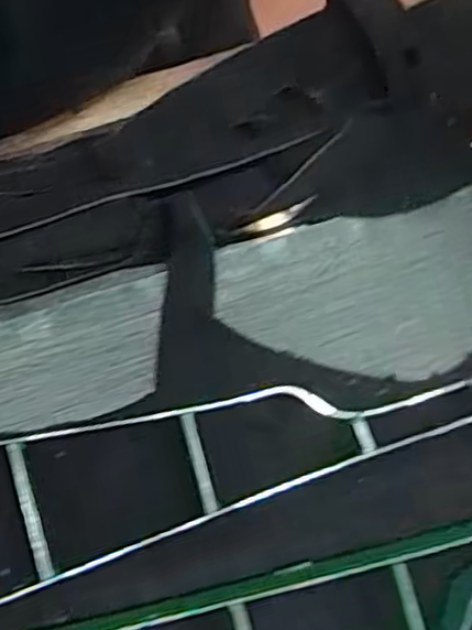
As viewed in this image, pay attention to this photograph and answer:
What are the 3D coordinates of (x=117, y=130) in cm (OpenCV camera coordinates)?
(-8.0, -12.3, 48.3)

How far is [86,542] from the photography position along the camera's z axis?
0.425m

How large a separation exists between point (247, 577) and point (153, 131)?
28.4cm

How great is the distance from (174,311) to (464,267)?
0.623 ft

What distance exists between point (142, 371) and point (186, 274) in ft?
0.219

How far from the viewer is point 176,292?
1.531 ft

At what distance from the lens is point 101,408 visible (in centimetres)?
44.8

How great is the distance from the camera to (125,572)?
1.388ft

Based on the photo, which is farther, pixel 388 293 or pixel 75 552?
pixel 388 293

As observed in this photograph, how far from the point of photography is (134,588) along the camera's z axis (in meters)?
0.421

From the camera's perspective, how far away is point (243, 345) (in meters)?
0.466

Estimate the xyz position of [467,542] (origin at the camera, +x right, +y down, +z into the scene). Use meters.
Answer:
(0.122, 0.120, 0.422)

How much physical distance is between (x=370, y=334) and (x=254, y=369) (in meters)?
0.077

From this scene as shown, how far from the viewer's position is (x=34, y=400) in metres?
0.447

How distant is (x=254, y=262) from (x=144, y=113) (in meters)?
0.123

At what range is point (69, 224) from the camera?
0.475 meters

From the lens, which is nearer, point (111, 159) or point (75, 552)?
point (75, 552)

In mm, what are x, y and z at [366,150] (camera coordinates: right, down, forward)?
(86, -110, 494)

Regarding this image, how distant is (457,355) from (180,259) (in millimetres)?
182

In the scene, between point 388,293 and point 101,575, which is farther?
point 388,293

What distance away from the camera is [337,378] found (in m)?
0.472
